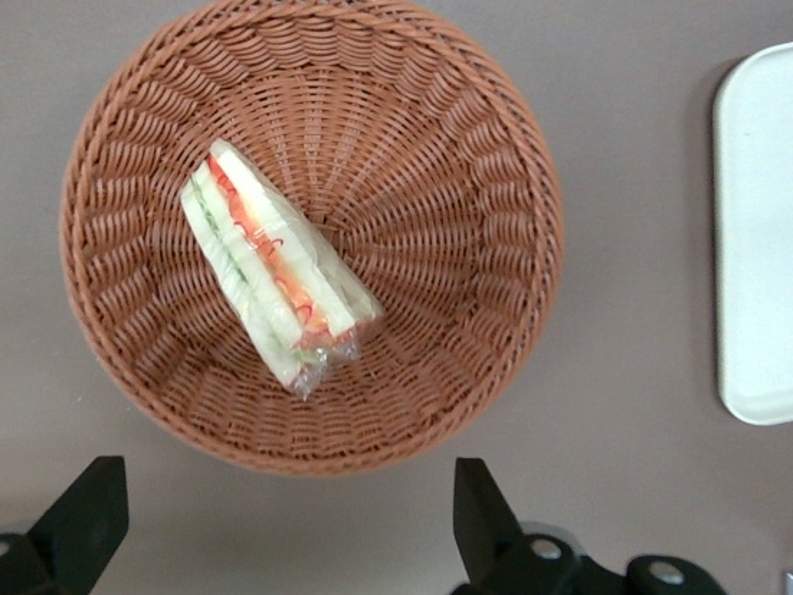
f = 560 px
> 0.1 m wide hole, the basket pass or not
Nope
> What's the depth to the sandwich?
0.279 m
